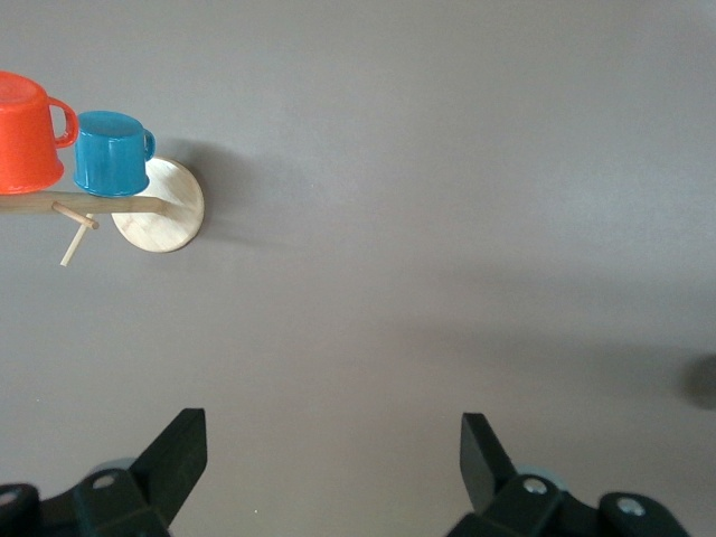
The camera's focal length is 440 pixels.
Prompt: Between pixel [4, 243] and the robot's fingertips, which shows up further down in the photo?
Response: The robot's fingertips.

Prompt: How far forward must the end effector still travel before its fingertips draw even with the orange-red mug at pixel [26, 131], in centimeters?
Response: 17.0 centimeters.

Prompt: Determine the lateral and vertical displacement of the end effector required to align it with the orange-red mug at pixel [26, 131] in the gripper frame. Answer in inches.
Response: Left by 9.4 inches; up by 6.0 inches.

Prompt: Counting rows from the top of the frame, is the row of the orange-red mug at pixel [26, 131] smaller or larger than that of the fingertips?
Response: Smaller.

